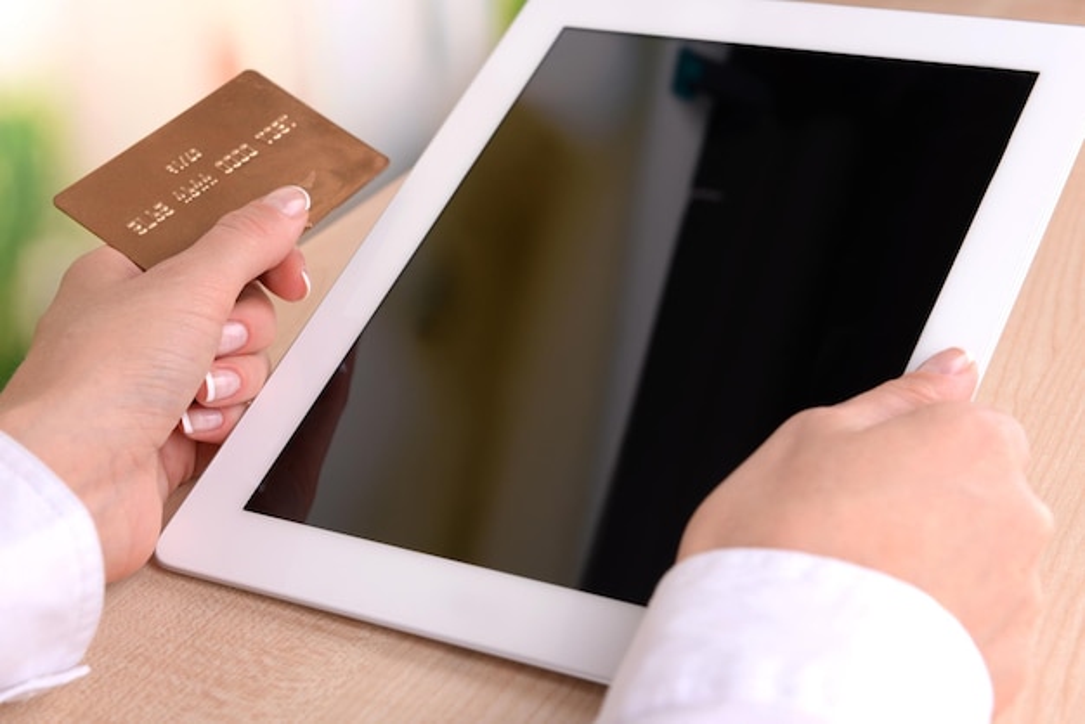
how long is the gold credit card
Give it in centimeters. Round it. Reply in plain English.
Measured end to end, the gold credit card is approximately 9cm.
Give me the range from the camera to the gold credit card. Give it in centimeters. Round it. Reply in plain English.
In this image, the depth of the gold credit card is roughly 61cm.
